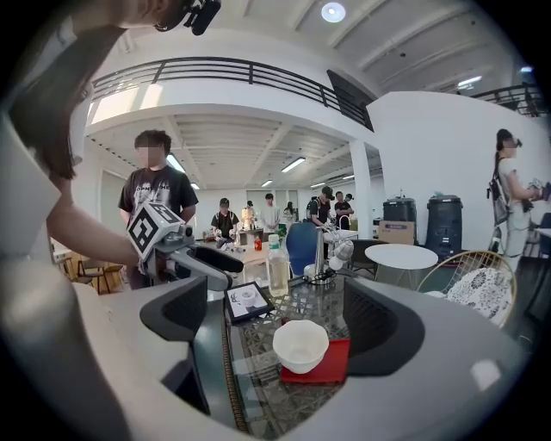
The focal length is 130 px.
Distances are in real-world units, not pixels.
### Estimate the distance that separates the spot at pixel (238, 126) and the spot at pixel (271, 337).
2.796 m

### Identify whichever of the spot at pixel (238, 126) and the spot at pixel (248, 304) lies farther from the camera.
the spot at pixel (238, 126)

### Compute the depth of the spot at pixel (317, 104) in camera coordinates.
1.796 m

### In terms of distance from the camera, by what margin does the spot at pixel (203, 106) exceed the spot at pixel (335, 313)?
0.887 m

